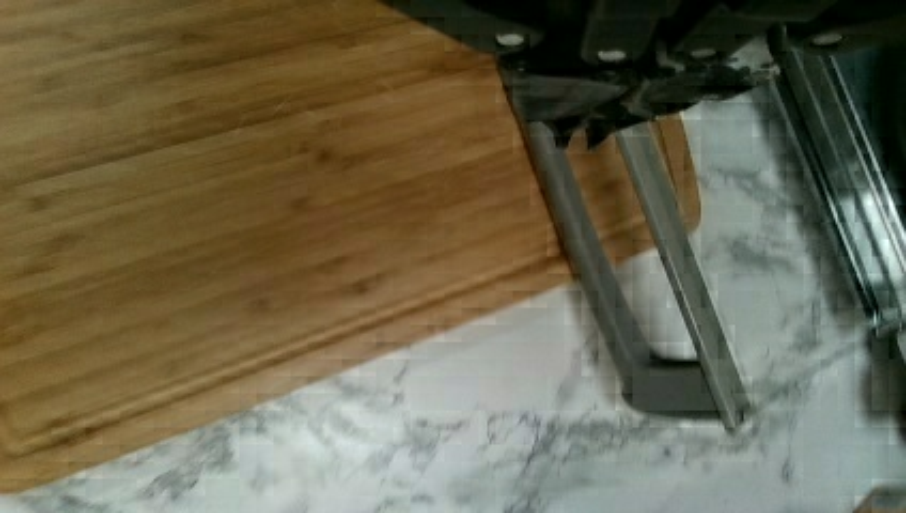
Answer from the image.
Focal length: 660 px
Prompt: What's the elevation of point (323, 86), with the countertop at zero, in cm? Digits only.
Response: 1.6

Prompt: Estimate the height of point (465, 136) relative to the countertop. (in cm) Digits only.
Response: 1.7

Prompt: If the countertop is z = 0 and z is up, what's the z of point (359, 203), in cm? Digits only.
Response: 1.7

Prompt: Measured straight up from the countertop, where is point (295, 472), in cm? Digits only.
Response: 0.0

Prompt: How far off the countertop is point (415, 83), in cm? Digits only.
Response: 1.6

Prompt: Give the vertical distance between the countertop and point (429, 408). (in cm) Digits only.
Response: 0.0

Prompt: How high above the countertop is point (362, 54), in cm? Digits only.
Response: 1.6

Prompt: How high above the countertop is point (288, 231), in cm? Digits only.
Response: 1.6

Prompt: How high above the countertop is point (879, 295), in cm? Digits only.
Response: 2.7

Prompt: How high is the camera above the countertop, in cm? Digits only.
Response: 36.3

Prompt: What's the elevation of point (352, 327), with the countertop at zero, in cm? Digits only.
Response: 1.7

